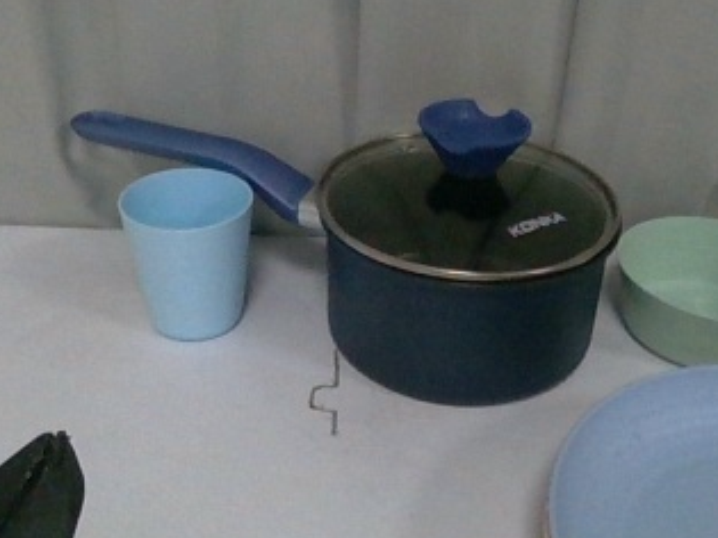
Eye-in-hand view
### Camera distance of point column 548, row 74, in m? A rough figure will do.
0.55 m

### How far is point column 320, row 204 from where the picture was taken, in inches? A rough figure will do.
20 in

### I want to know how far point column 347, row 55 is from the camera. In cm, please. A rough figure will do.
56 cm

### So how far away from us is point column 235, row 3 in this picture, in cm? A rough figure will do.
53 cm

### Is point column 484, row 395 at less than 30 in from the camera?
yes

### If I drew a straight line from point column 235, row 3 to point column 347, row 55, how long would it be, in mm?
74 mm

